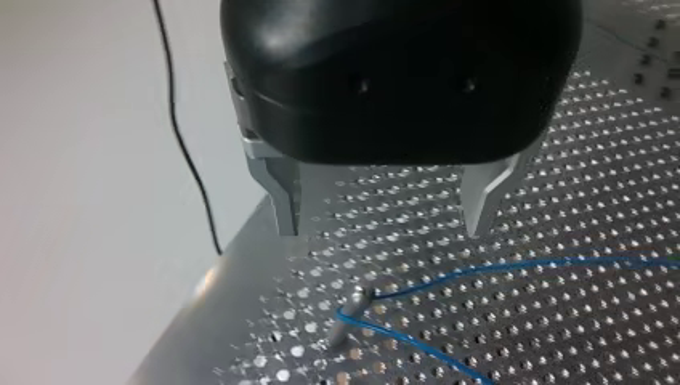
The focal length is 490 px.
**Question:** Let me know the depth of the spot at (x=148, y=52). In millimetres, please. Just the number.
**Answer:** 462

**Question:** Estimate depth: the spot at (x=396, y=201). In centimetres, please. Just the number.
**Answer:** 42.9

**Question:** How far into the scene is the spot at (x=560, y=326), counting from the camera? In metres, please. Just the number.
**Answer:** 0.401

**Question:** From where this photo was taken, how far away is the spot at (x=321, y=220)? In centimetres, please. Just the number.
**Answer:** 41.4

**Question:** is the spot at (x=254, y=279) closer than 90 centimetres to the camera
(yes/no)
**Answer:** Yes

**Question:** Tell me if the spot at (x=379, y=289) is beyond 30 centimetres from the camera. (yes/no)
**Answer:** Yes

